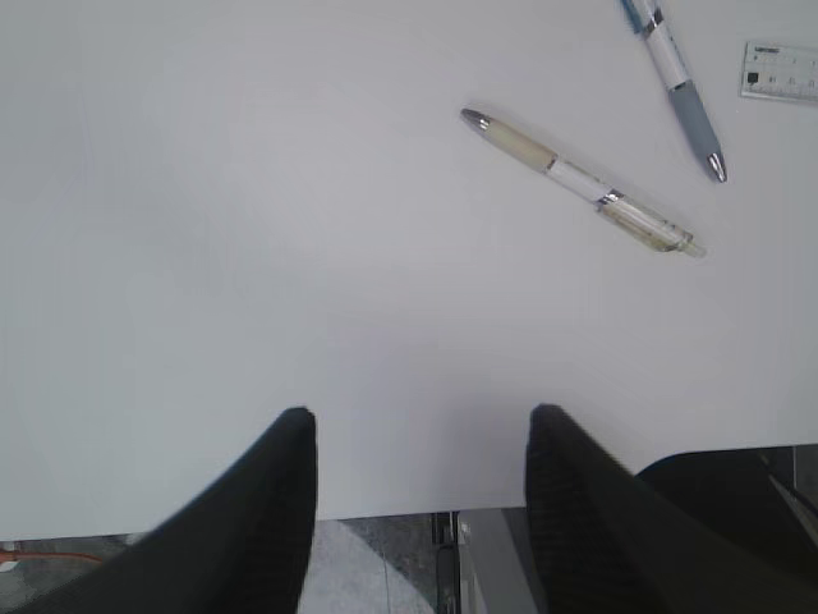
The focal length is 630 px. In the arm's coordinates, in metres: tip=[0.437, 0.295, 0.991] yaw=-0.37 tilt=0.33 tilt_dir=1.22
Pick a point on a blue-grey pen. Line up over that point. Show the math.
Blue-grey pen: at (671, 76)
Where the gripper would land: (417, 330)
Error right in the picture ≈ 0.130 m
Error up in the picture ≈ 0.134 m
Picture right, in the arm's axes = (cos(yaw), sin(yaw)) = (cos(-0.37), sin(-0.37)) = (0.932, -0.362)
Picture up, in the arm's axes = (-sin(yaw), cos(yaw)) = (0.362, 0.932)
Move = error right · picture right + error up · picture up = 0.130 · (0.932, -0.362) + 0.134 · (0.362, 0.932) = (0.170, 0.078) m
Goal = tip + move = (0.437, 0.295) + (0.170, 0.078) = (0.607, 0.373) m
Distance to move = √(0.170² + 0.078²) = 0.187 m
Lined up before moving (within 0.02 m)? 0.187 ≥ 0.02, so no
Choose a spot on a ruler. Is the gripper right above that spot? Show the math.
Ruler: at (780, 70)
Where the gripper would land: (417, 330)
Error right in the picture ≈ 0.190 m
Error up in the picture ≈ 0.140 m
Picture right, in the arm's axes = (cos(yaw), sin(yaw)) = (cos(-0.37), sin(-0.37)) = (0.932, -0.362)
Picture up, in the arm's axes = (-sin(yaw), cos(yaw)) = (0.362, 0.932)
Move = error right · picture right + error up · picture up = 0.190 · (0.932, -0.362) + 0.140 · (0.362, 0.932) = (0.228, 0.062) m
Goal = tip + move = (0.437, 0.295) + (0.228, 0.062) = (0.665, 0.357) m
Distance to move = √(0.228² + 0.062²) = 0.236 m
Lined up (within 0.02 m)? 0.236 ≥ 0.02, so no
